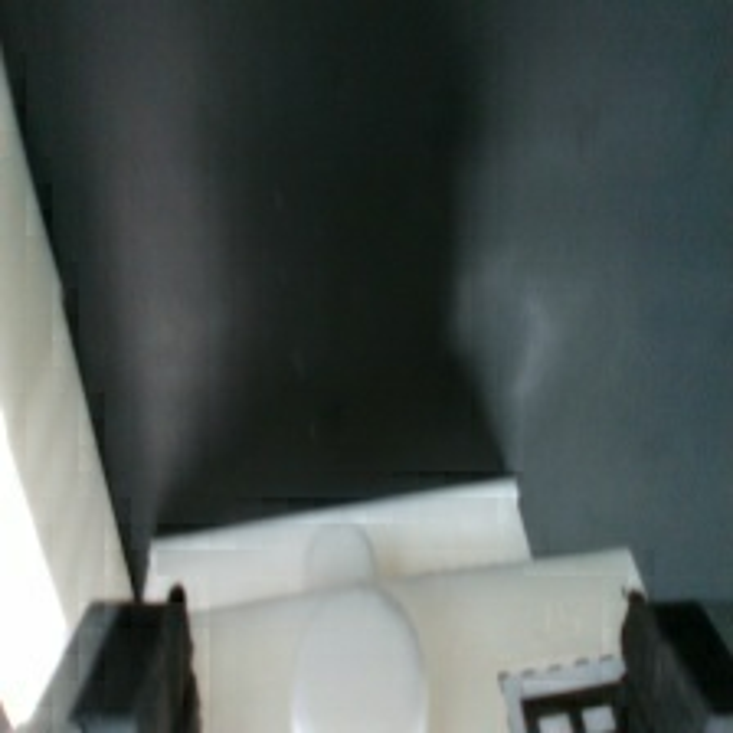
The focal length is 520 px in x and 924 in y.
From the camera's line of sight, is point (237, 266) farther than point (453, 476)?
No

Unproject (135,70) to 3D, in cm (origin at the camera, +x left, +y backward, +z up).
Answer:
(4.9, -10.8, 3.4)

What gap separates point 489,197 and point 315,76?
0.149ft

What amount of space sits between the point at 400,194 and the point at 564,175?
41mm

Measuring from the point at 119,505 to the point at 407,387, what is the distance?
0.273 feet

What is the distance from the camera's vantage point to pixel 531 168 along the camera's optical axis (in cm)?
12.6

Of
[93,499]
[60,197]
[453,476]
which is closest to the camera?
[60,197]

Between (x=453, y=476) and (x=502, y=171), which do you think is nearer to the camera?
(x=502, y=171)

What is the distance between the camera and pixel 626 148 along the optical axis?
0.13m

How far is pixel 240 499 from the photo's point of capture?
15.0 cm

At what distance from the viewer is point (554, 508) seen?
0.17 meters

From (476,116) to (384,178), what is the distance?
0.02 m

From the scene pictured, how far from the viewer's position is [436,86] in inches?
4.60

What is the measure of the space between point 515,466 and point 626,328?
0.125 ft

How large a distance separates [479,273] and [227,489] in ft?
0.26

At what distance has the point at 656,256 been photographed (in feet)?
0.46

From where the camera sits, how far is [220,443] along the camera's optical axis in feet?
0.47

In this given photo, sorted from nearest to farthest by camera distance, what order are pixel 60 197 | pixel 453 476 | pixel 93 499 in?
pixel 60 197 → pixel 93 499 → pixel 453 476

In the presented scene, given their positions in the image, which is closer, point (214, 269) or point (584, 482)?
point (214, 269)

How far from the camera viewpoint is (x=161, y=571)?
14.7 centimetres

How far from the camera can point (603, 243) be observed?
13.6 cm

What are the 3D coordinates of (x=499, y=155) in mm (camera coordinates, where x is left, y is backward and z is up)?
(-31, -124, 28)

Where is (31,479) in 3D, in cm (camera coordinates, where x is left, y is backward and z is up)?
(7.2, -10.9, -1.4)
